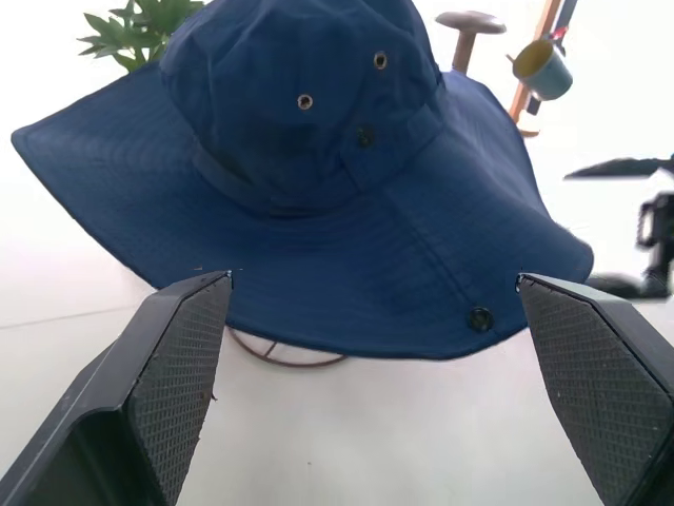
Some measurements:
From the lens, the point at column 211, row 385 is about 89 millimeters away.
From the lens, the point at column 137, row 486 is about 63 millimeters away.
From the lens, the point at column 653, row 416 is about 62 millimeters away.
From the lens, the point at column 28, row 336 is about 373 millimeters away.
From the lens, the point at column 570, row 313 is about 84 millimeters away.
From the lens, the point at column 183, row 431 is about 73 millimeters away.
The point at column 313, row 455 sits 302 millimeters from the camera.
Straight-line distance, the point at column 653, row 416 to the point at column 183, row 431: 76 millimeters.
